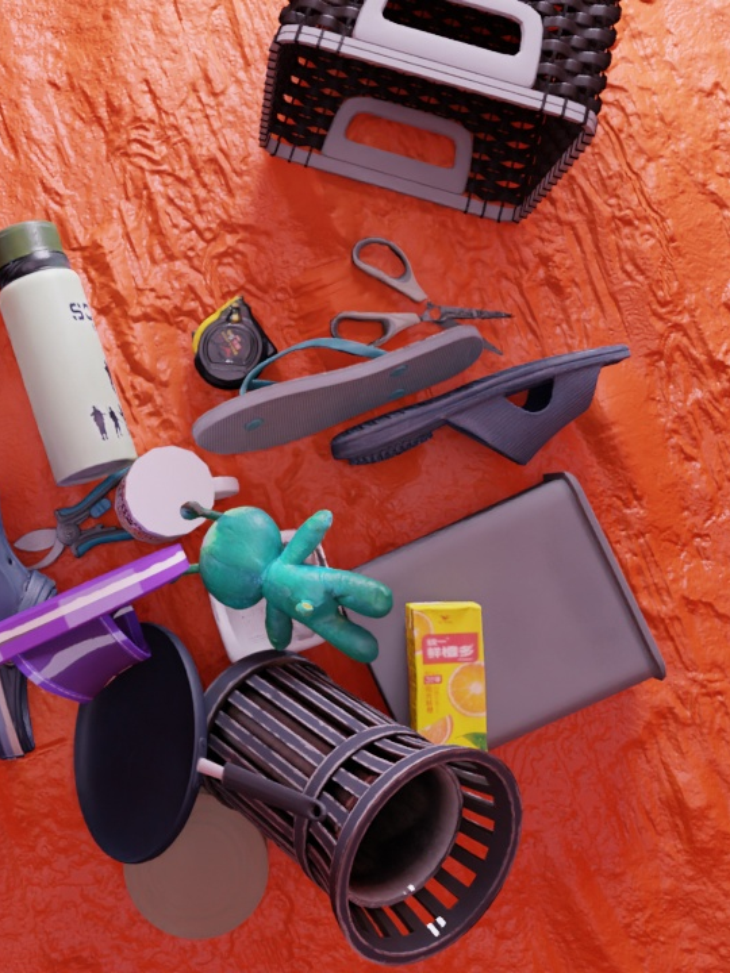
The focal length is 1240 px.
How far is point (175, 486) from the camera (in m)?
1.034
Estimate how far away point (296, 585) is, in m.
0.946
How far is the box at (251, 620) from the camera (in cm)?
105.6
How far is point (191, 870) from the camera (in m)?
1.046
